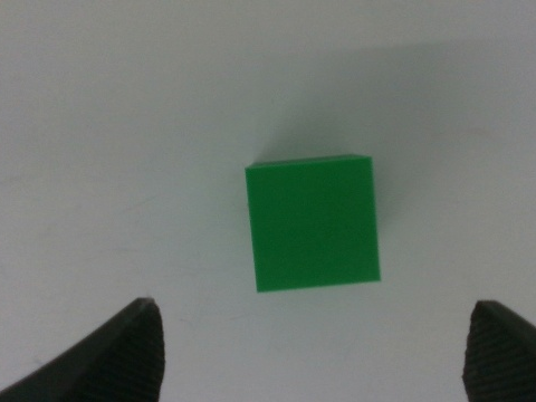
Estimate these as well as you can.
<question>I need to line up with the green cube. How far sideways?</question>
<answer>right: 4 millimeters</answer>
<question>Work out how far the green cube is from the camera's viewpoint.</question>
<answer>about 196 millimeters</answer>
